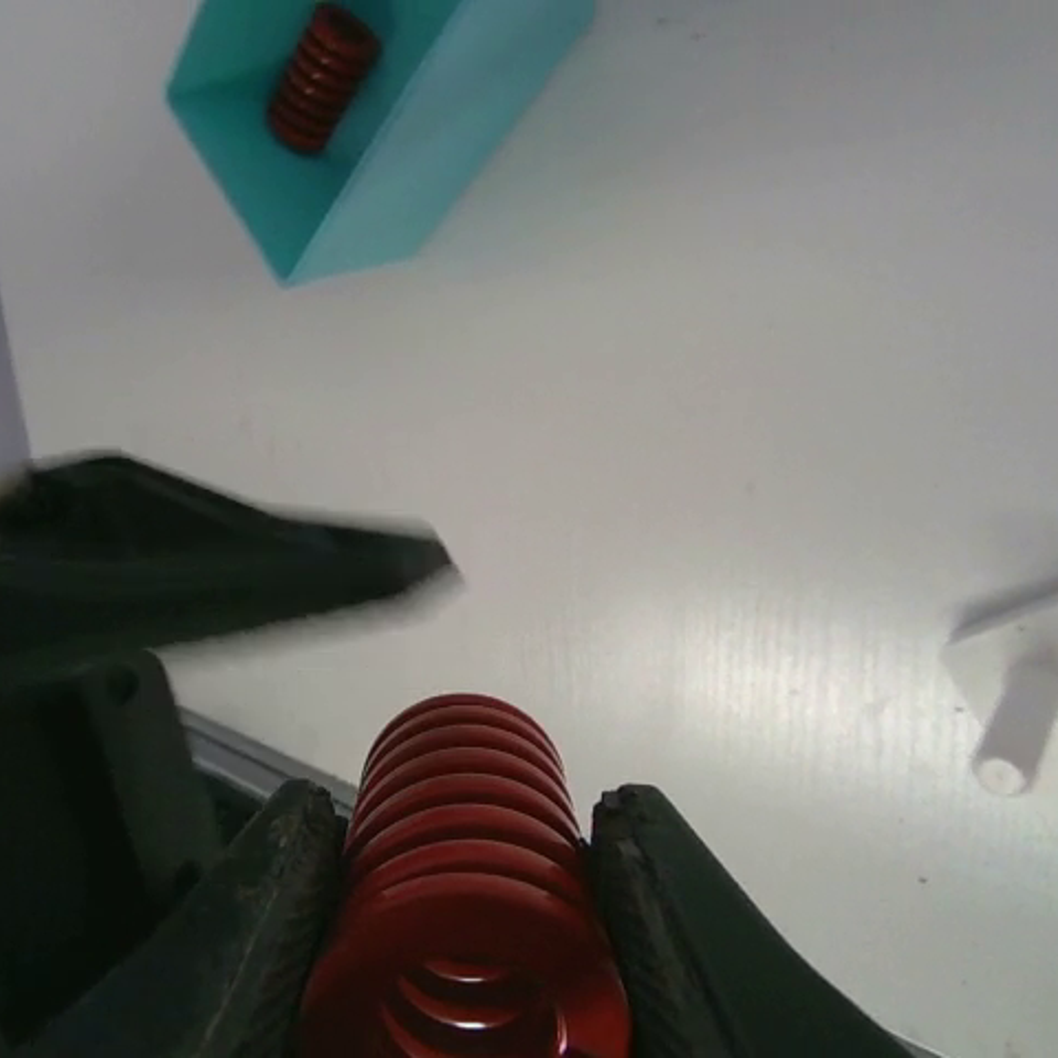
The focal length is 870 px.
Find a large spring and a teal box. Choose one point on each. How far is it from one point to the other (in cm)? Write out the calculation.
Large spring: at (338, 49), depth ≈ 34.0 cm
Teal box: at (466, 65), depth ≈ 28.1 cm
Difference in the image plane ≈ 6.2 cm
Depth difference = 34.0 − 28.1 = 5.9 cm
Distance = √(difference in the image plane² + depth difference²) = √(6.2² + 5.9²) = 8.6 cm
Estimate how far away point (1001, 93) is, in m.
0.233
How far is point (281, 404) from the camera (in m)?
0.457
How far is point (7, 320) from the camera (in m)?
0.637
